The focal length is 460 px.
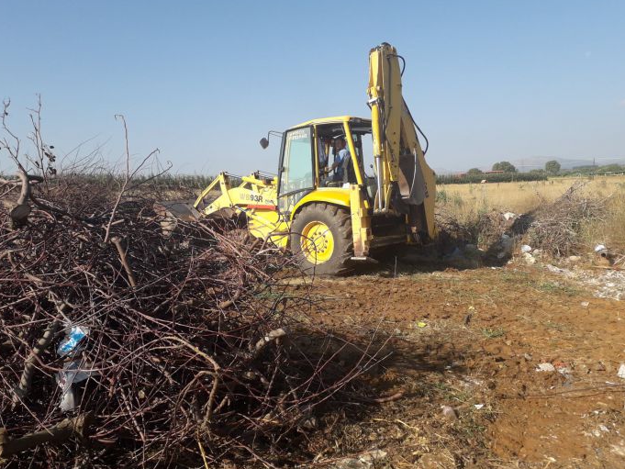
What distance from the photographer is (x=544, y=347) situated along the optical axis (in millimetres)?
4231

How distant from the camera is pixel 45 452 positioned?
2.25 metres

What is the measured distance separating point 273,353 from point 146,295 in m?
0.94

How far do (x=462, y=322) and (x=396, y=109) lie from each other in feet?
12.0

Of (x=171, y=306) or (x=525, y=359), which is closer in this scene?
(x=171, y=306)

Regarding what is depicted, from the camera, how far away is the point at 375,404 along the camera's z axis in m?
3.15

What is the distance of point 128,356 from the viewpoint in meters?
2.28

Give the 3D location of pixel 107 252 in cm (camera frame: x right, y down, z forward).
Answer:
(-117, 10, 264)

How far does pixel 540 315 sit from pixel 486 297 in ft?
2.58

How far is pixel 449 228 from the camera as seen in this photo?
32.6 feet

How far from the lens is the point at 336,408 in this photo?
3021 mm

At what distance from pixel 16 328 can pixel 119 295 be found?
0.58 metres

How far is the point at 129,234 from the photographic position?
9.50 ft

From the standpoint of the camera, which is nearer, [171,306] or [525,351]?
[171,306]

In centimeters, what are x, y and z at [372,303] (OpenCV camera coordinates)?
(72, 84, 561)

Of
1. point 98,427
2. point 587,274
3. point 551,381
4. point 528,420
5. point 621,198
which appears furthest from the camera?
point 621,198

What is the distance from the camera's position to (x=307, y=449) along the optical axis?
8.77 feet

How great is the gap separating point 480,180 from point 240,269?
38.6 metres

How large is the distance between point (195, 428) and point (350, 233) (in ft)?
15.5

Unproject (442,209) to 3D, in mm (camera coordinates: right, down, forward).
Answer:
(3225, -614, 11437)

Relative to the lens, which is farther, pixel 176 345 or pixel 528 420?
pixel 528 420

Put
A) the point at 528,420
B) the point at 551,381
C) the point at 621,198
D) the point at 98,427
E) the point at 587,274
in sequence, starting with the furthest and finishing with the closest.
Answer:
1. the point at 621,198
2. the point at 587,274
3. the point at 551,381
4. the point at 528,420
5. the point at 98,427

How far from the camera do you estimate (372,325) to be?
4716mm
